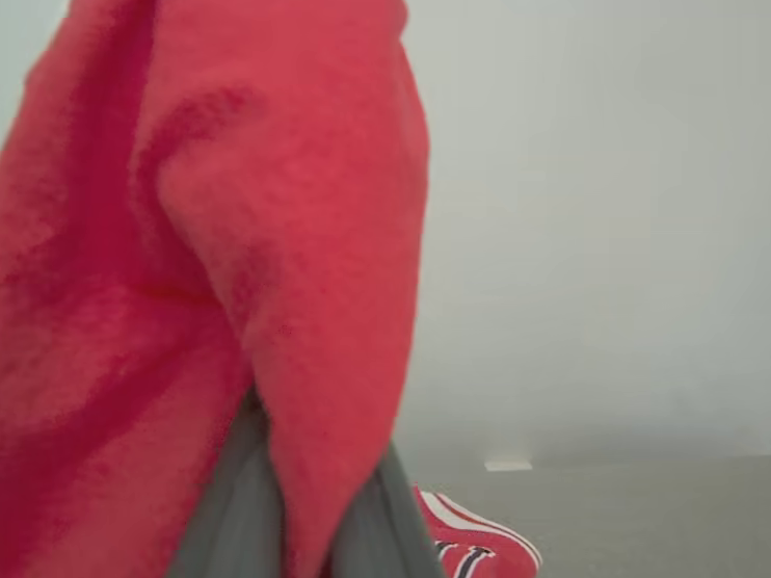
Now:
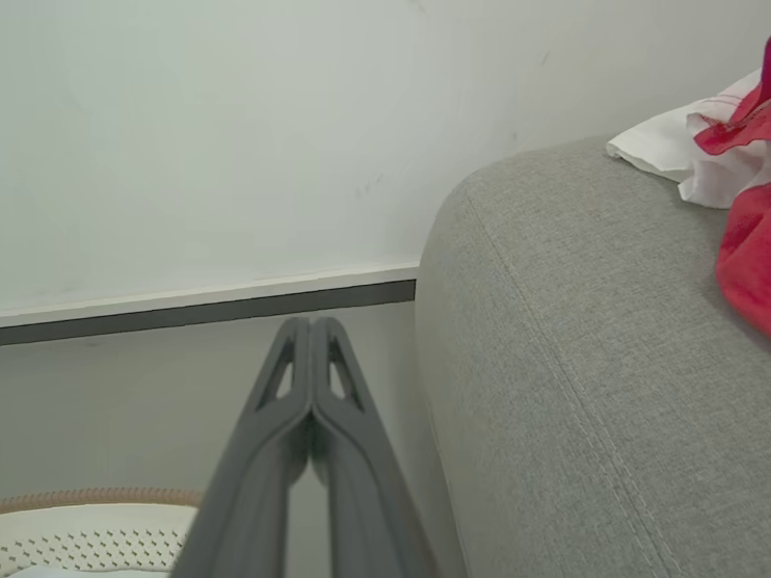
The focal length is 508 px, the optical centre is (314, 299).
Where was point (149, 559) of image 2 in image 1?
out of view
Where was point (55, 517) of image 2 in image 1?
out of view
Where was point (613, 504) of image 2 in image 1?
out of view
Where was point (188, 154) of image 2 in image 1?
out of view
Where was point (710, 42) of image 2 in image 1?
[447, 396]
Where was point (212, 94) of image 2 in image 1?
out of view
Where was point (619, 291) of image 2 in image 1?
out of view
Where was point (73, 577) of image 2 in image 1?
out of view
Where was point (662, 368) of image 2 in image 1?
out of view
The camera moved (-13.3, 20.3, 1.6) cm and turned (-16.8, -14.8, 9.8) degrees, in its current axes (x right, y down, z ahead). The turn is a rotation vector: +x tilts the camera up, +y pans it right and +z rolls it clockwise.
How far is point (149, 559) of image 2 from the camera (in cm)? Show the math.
Same point in image 1: out of view, so can't triangulate
Estimated depth ≈ 49.0 cm
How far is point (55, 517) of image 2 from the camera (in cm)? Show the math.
Same point in image 1: out of view, so can't triangulate
Estimated depth ≈ 46.1 cm
